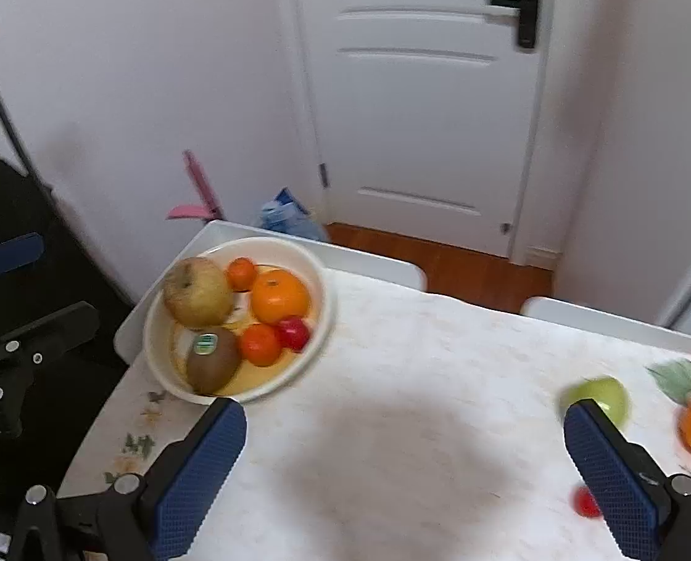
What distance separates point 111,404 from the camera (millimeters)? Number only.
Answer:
322
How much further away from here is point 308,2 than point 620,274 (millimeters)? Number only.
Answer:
424
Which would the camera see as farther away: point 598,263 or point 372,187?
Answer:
point 372,187
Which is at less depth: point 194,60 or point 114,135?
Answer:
point 114,135
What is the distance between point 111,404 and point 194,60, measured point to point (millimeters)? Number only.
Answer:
844
